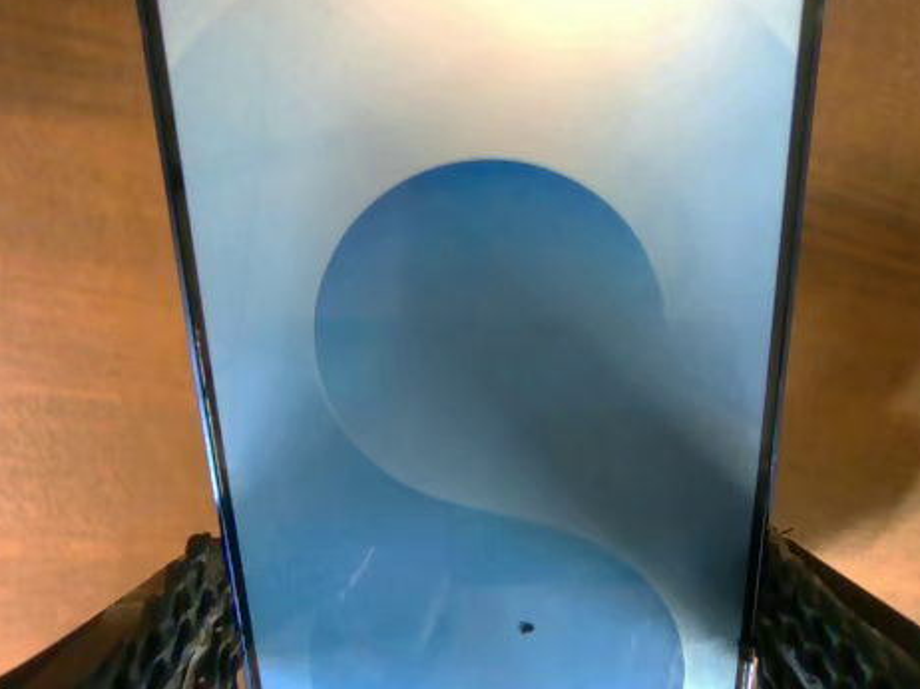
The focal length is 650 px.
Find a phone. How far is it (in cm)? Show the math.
Location: (484, 168)
Edge pixels: (194, 346), (785, 346)
Apparent size = 785 - 194 = 591 px
Physical size ≈ 7.5 cm
Distance from the camera = focal length * physical size / apparent size = 650 * 7.5 / 591 = 8.2 cm
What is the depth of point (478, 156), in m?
0.075
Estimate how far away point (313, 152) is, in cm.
7.5
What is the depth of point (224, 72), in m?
0.072
